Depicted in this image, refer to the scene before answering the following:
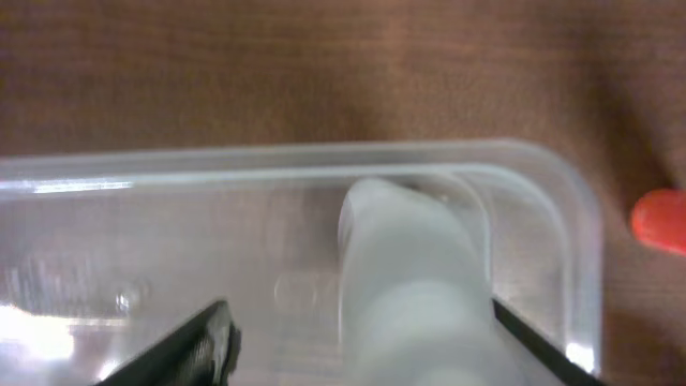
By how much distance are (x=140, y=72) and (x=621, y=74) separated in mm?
222

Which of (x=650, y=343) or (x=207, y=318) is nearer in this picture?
(x=207, y=318)

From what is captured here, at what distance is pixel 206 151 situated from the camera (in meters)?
0.165

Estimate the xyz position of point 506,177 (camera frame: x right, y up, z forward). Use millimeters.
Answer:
(79, 7, 164)

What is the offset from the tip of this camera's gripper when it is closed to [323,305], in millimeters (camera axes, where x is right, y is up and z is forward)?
(-8, -21, 77)

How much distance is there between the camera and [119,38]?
0.160 m

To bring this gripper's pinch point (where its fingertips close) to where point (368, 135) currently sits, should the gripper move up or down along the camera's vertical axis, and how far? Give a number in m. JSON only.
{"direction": "up", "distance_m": 0.061}

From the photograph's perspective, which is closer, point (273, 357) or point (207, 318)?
point (207, 318)

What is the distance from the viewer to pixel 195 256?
0.560ft

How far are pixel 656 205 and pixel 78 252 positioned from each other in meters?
0.274

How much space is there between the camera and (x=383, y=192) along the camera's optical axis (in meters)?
0.158

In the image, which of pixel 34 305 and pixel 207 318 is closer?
pixel 207 318

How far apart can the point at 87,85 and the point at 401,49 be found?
5.84 inches

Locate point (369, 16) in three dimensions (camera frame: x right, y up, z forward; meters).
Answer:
(0.013, 0.079, 0.157)

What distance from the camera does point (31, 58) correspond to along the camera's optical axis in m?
0.162

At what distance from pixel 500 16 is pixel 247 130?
4.98 inches

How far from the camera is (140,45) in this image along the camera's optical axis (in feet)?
0.526

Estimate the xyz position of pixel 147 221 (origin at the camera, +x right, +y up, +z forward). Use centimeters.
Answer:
(-9.4, -1.4, 16.9)

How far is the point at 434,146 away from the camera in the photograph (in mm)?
163

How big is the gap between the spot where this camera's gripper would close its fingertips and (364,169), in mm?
84

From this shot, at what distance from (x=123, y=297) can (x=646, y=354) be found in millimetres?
264

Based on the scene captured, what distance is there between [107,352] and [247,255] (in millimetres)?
91

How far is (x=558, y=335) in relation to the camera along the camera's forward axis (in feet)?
0.564

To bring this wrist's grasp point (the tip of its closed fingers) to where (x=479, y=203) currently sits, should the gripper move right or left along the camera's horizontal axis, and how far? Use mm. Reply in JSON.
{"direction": "right", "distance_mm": 67}

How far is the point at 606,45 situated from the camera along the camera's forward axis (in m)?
0.156
